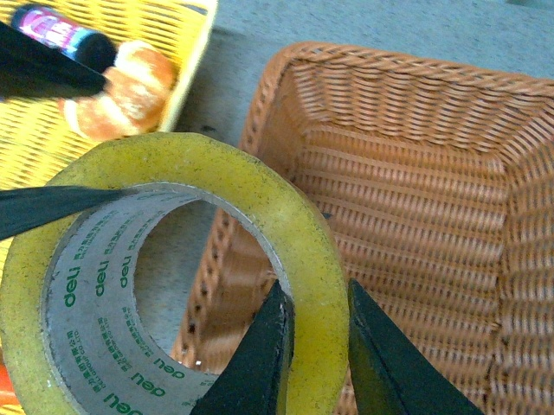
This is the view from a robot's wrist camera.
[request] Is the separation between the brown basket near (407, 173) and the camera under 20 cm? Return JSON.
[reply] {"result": false}
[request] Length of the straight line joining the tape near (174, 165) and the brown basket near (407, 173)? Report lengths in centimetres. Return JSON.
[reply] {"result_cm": 22.3}
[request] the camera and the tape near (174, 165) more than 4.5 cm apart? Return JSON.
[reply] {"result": true}
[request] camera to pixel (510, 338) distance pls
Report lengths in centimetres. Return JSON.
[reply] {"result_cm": 23.0}
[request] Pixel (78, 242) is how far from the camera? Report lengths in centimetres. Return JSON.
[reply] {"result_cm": 10.7}
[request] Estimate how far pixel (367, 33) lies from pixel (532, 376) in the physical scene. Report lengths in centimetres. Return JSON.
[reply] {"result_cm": 31.3}
